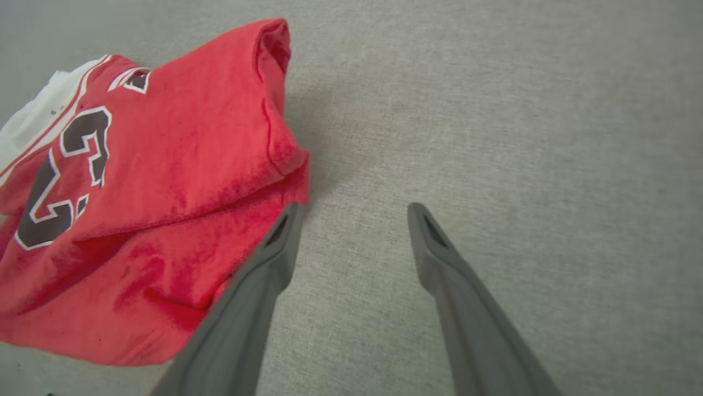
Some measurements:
<question>Please compare the surface at <326, 109> and the surface at <479, 307> and say which is nearer to the camera.</question>
<answer>the surface at <479, 307></answer>
<question>Of the two, the surface at <101, 155> and the surface at <472, 30>, which one is farther back?</question>
<answer>the surface at <472, 30></answer>
<question>Camera-to-surface at <625, 340> range?</question>
<answer>about 4.6 inches</answer>
<question>Compute the depth difference, the surface at <288, 264> minus the surface at <463, 323>.</question>
<answer>about 0.9 inches</answer>
<question>what is distance between the surface at <625, 340> and the surface at <288, 264></question>
<answer>about 6.2 inches</answer>
